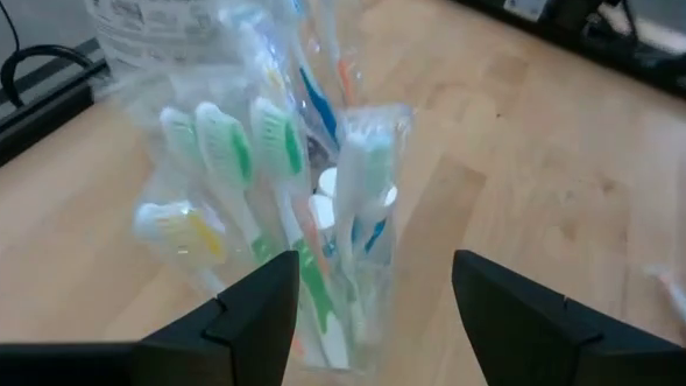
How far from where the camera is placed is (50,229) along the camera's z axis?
0.27 m

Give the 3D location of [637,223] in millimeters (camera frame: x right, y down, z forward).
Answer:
(283, 29, 360)

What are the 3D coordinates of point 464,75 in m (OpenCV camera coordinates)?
(0.143, -0.139, 0.447)

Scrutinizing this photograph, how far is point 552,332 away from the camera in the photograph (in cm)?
6.3

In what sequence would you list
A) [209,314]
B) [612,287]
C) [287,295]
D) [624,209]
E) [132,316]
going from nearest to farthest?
[209,314] < [287,295] < [132,316] < [612,287] < [624,209]

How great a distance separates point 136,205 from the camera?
29.3 cm

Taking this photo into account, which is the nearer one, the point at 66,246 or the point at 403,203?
the point at 66,246

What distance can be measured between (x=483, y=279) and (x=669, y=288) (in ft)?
1.14

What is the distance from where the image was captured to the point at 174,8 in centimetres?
18.0

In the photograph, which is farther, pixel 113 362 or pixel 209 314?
pixel 209 314

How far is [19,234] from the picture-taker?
266mm

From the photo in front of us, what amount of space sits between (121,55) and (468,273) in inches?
8.29

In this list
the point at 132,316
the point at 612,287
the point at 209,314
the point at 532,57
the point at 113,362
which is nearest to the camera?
the point at 113,362

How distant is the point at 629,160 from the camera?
0.41 meters

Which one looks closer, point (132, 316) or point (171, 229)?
point (171, 229)

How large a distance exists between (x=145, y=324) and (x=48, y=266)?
8.3 centimetres

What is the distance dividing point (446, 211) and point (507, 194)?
6.9 centimetres

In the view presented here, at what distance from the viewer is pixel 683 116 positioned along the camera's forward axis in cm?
47.1

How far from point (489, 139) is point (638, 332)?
1.170ft

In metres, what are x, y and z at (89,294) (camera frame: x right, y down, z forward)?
(-0.173, 0.069, 0.251)

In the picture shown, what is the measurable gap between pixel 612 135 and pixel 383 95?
0.27 meters

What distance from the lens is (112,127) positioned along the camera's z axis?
330 mm

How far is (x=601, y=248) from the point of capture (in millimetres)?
337
